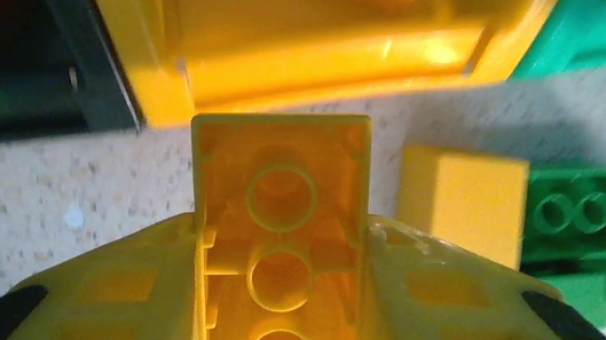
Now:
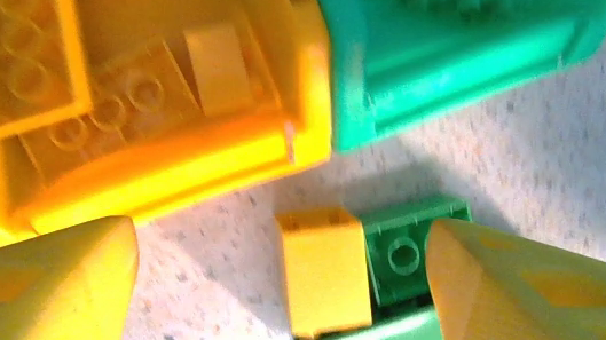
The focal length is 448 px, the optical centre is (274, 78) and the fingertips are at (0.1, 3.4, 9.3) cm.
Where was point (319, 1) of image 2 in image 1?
out of view
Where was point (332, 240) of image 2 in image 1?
[492, 174]
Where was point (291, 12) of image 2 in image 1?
out of view
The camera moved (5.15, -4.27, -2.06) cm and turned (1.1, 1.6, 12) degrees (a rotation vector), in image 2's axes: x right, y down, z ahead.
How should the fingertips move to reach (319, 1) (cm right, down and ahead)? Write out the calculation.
Same point in image 1: out of view, so can't triangulate
Depth by eye ≈ 12.6 cm
Right of the camera = (x − centre x) × depth ÷ focal length = (319 − 274) × 12.6 ÷ 448 = 1.3 cm
Down from the camera = (y − centre y) × depth ÷ focal length = (1 − 78) × 12.6 ÷ 448 = -2.2 cm
From the fingertips = (right, down, depth) − fingertips = (1.3, -2.2, 12.6) − (0.1, 3.4, 9.3) = (1.2, -5.6, 3.3) cm
Is that point where the fingertips would close? no
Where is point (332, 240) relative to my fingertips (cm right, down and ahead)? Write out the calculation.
Same point in image 1: (492, 174)
Lens distortion: small
Corrected for the turn = (492, 174) rotated by (-1.1, -1.6, -12) degrees = (493, 136)
Shift in x = 493 − 332 = 161 px
Pixels from centre = 493 − 274 = 219 px
Depth = (focal length × move right − pixels from centre × move ahead) ÷ shift = (448 × 5.15 − 219 × (-2.06)) ÷ 161 = (2307.2 − (-451.14)) ÷ 161 = 2758.34 ÷ 161 = 17.1 cm
Right of the camera = (x − centre x) × depth ÷ focal length = (332 − 274) × 17.1 ÷ 448 = 2.2 cm
Down from the camera = (y − centre y) × depth ÷ focal length = (240 − 78) × 17.1 ÷ 448 = 6.2 cm
From the fingertips = (right, down, depth) − fingertips = (2.2, 6.2, 17.1) − (0.1, 3.4, 9.3) = (2.1, 2.8, 7.8) cm
Is that point where the fingertips would close? no
